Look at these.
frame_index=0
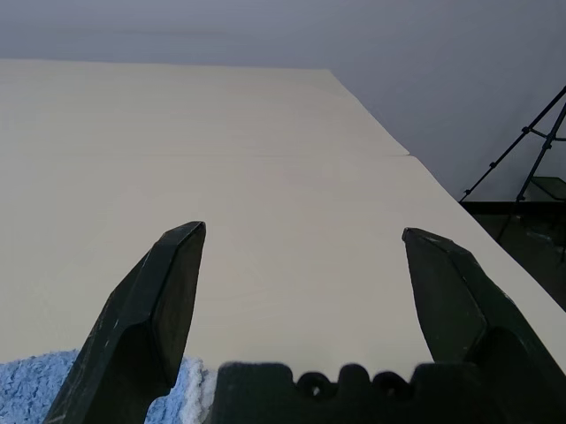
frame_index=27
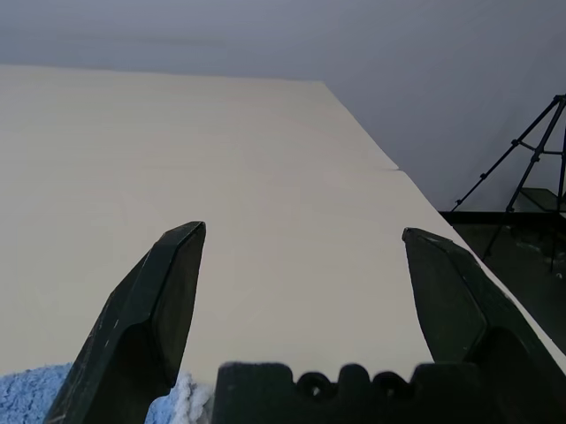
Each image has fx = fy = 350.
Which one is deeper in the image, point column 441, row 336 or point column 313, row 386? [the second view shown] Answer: point column 441, row 336
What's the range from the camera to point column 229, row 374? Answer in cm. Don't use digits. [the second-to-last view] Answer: six centimetres
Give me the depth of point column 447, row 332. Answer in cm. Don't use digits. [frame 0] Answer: nine centimetres
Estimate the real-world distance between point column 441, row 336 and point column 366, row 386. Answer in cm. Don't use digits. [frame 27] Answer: five centimetres
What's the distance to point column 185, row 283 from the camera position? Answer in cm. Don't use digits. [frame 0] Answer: ten centimetres
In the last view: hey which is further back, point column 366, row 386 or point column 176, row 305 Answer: point column 176, row 305
